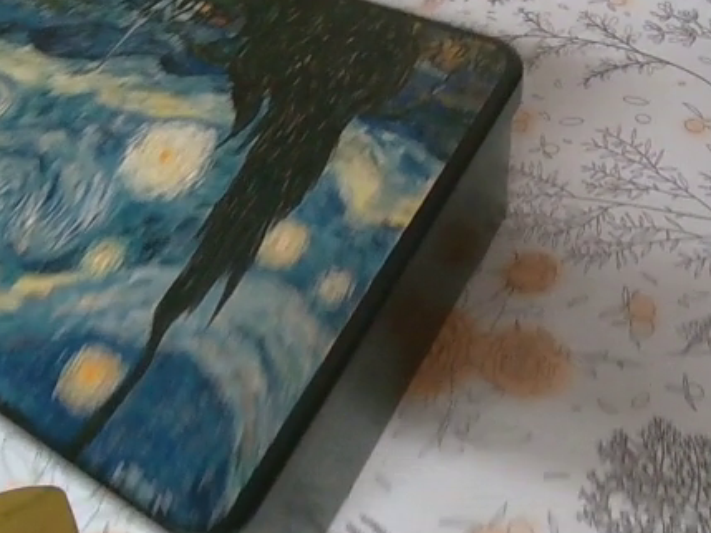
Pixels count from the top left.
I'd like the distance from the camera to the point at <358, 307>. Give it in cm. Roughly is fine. 17 centimeters
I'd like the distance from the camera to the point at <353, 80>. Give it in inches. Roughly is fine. 8 inches
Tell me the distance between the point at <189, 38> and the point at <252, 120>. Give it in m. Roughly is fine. 0.05 meters
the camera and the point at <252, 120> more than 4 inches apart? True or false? true
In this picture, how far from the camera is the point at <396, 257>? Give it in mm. 180 millimeters
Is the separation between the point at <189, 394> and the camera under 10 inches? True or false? true
